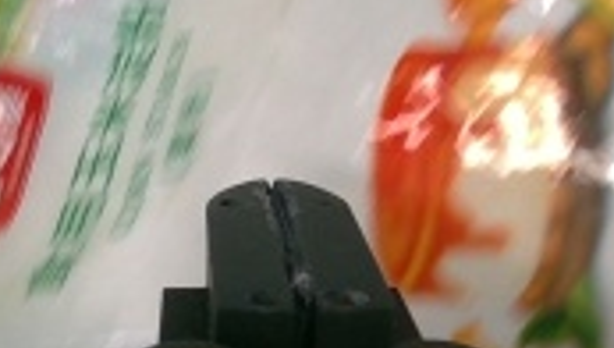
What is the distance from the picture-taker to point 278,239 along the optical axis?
94mm

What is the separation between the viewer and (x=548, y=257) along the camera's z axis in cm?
12.6

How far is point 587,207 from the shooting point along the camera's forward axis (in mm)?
130

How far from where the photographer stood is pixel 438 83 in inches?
5.40

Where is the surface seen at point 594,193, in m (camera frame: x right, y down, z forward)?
(0.046, 0.003, 0.131)

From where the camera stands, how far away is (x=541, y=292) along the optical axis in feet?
0.408

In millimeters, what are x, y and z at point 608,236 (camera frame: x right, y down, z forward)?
(47, 10, 127)

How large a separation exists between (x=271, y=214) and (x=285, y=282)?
0.056ft

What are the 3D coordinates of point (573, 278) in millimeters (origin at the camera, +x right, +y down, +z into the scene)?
(41, 17, 125)

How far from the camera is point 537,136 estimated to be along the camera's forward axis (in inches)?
5.69

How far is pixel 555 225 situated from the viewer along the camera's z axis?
13.0 cm

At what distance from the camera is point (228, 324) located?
0.079 m

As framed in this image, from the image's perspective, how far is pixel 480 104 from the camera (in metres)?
0.141
